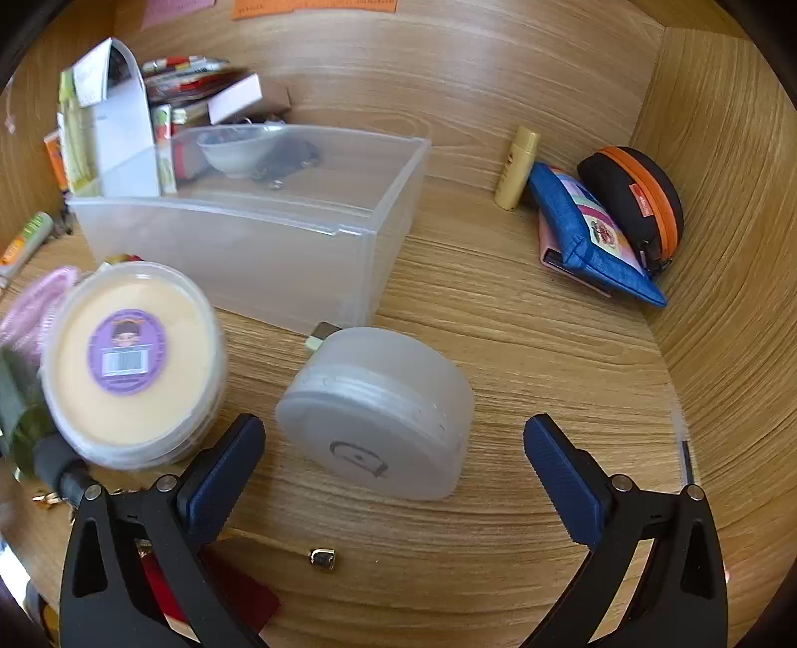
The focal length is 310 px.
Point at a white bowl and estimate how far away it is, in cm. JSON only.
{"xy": [236, 158], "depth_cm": 25.0}
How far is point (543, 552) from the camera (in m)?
0.103
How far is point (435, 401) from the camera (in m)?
0.085
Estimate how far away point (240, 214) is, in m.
0.109
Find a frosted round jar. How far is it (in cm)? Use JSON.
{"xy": [377, 405], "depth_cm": 8.0}
